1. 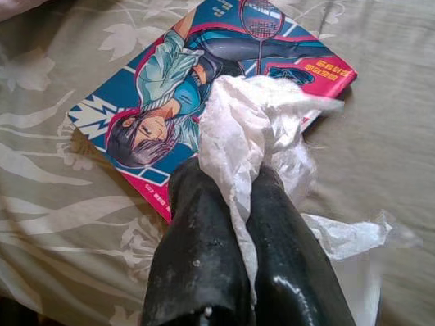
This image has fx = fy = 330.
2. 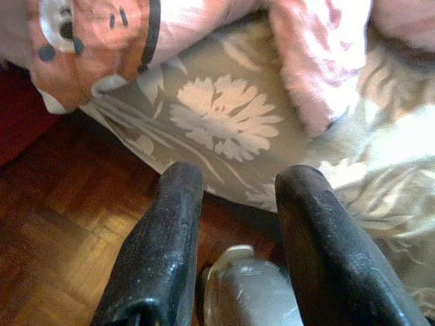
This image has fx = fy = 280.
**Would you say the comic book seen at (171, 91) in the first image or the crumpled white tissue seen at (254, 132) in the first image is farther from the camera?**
the comic book

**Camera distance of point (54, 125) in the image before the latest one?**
28.4cm

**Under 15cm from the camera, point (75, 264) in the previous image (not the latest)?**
no

